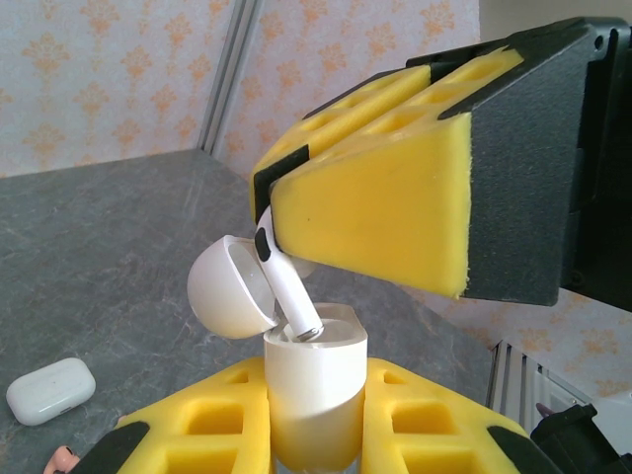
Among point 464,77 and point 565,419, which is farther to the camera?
point 565,419

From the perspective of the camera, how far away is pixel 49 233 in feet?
1.577

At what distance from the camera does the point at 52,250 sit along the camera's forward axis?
463mm

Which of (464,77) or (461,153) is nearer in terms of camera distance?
(461,153)

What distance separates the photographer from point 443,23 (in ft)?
1.976

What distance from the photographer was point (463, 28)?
1.940 feet

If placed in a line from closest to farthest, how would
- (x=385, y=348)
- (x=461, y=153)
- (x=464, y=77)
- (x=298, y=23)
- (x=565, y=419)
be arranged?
(x=461, y=153), (x=464, y=77), (x=565, y=419), (x=385, y=348), (x=298, y=23)

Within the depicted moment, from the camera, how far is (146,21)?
60.4cm

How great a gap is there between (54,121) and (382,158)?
65.8 cm

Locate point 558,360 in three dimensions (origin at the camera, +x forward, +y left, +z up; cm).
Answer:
(66.6, -42.8, -21.3)

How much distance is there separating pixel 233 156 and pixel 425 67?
802mm

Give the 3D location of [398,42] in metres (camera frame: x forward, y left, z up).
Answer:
(0.641, -0.145, 0.324)

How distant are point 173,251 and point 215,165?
0.309m

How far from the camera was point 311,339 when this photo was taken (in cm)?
7.6

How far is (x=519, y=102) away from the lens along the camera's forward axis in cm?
6.8

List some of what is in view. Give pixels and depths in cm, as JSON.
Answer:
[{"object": "white earbud", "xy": [286, 286], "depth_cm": 7.9}, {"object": "white charging case", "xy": [314, 395], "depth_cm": 7.0}]

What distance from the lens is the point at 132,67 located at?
63.0 centimetres
